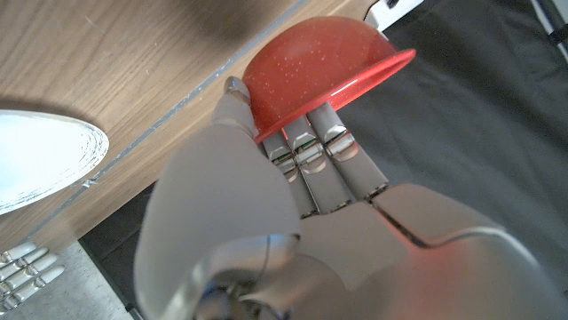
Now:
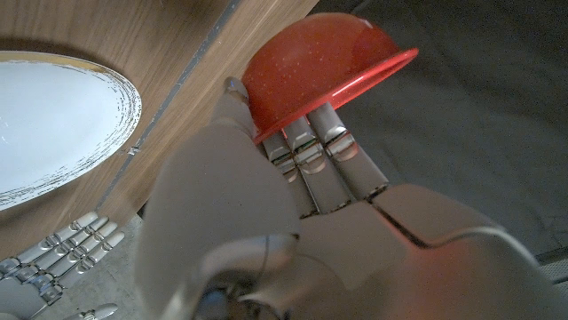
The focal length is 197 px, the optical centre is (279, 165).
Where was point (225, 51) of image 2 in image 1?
[205, 104]
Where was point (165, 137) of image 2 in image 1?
[129, 170]
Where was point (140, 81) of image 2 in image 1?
[111, 126]
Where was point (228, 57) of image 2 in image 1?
[207, 108]
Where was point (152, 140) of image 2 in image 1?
[113, 173]
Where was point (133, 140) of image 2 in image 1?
[91, 174]
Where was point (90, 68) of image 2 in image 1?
[59, 119]
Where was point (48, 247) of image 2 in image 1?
out of view
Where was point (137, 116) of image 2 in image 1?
[100, 155]
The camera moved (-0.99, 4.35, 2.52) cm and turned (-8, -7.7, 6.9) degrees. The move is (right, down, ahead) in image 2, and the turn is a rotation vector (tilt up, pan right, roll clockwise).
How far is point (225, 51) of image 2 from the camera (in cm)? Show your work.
In image 1: (205, 104)
Lens distortion: small, but non-square pixels can throw off triangulation
Depth by eye: about 35.9 cm
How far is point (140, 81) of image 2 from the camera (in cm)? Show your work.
In image 1: (111, 126)
Lens distortion: small, but non-square pixels can throw off triangulation
Depth by eye: about 27.9 cm
